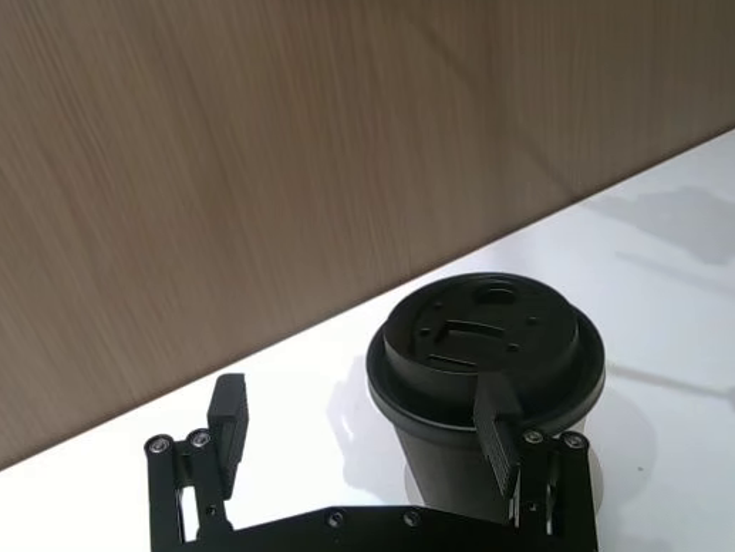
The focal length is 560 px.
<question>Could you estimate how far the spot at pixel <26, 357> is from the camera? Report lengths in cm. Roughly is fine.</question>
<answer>33</answer>
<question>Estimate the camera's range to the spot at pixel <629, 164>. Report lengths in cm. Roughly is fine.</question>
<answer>53</answer>
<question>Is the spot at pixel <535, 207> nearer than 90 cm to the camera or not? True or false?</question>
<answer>True</answer>
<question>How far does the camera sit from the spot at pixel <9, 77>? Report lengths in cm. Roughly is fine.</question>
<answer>28</answer>
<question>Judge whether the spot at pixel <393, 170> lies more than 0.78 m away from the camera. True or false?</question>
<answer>False</answer>
